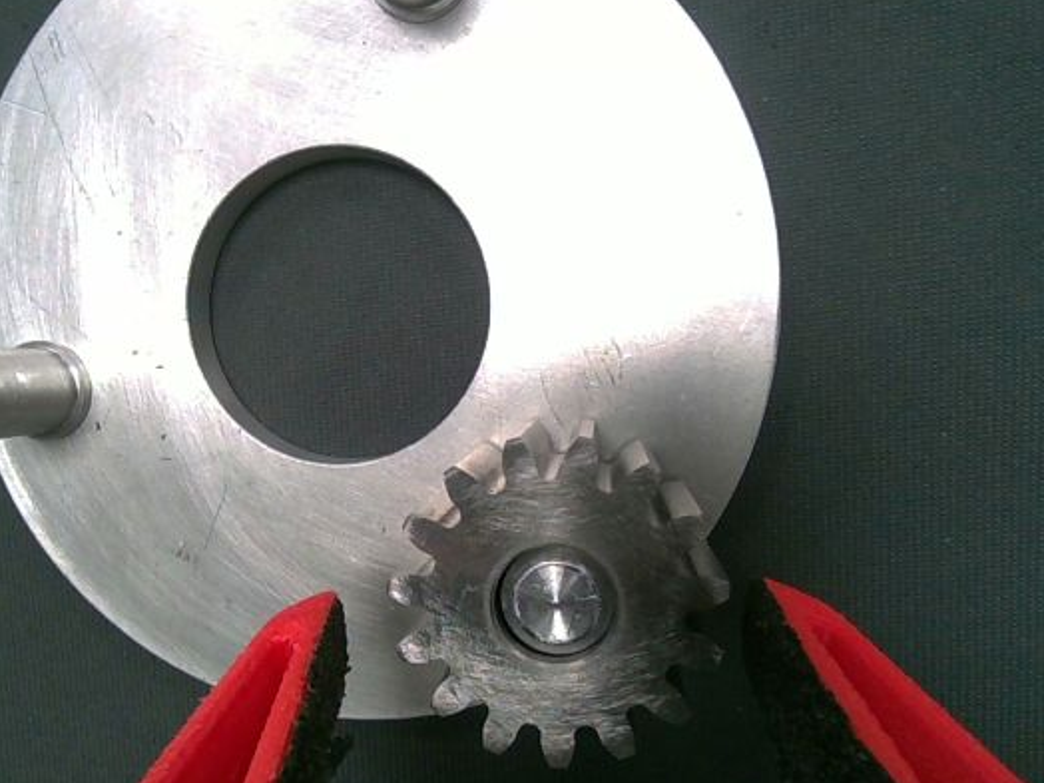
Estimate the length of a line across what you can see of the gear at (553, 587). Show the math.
True size ≈ 3.6 cm
Edges: (492, 474), (633, 735)
Size in the image = √((633 − 492)² + (735 − 474)²) = 297 px
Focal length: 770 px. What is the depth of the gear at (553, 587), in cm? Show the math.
Distance = focal length × true size / size in the image = 770 × 3.6 / 297 = 9.3 cm
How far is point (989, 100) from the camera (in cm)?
11.2
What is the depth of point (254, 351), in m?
0.130
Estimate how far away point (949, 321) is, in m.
0.115
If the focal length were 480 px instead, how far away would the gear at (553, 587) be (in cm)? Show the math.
Distance = focal length × true size / size in the image = 480 × 3.6 / 297 = 5.8 cm
